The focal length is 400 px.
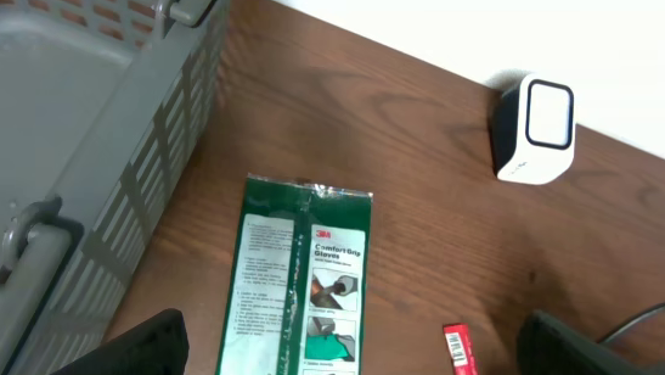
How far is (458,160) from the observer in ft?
1.707

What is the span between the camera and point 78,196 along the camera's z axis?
7.95 inches

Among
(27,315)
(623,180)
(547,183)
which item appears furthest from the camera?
(623,180)

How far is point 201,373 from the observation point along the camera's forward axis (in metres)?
0.359

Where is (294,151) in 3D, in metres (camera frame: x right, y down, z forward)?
(-0.043, -0.042, 0.464)

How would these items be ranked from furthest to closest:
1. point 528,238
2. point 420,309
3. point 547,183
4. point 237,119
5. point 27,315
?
point 547,183, point 528,238, point 237,119, point 420,309, point 27,315

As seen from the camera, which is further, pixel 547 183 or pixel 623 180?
pixel 623 180

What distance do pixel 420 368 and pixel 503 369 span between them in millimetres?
103

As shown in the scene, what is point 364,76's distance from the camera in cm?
53.2

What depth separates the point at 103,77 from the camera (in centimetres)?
42.7

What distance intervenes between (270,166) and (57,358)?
267 mm

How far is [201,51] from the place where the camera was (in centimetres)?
27.8

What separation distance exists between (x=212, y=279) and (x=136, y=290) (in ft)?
0.219

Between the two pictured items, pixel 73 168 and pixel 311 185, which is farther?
pixel 311 185

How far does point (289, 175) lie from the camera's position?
0.452m

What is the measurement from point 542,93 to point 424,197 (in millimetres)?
199

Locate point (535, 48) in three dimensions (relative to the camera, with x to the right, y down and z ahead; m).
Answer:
(0.266, -0.182, 0.503)

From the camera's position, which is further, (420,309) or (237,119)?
(237,119)

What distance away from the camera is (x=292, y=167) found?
456 mm

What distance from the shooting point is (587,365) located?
2.64 inches

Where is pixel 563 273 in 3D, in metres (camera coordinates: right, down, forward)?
(0.301, 0.112, 0.496)

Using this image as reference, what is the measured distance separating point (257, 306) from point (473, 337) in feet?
0.796

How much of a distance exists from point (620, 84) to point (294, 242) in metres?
0.488
